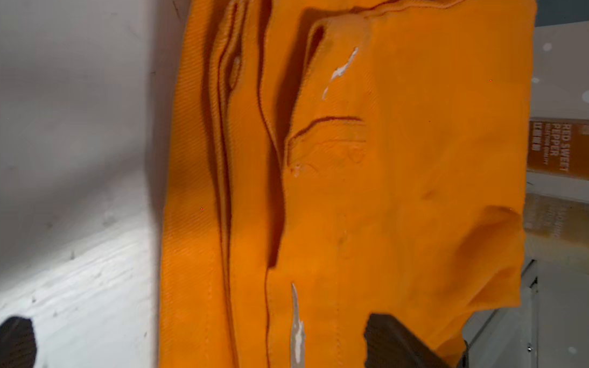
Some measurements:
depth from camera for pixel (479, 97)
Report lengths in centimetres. Estimated at 26.6 centimetres.
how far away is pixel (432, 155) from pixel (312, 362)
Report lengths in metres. Best guess: 0.135 metres.
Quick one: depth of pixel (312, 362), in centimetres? Around 19.0 centimetres.
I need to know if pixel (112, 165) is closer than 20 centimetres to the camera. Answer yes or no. yes
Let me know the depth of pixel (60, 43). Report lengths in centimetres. It's roughly 10.2 centimetres from the lens.
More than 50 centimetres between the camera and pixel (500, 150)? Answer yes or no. no
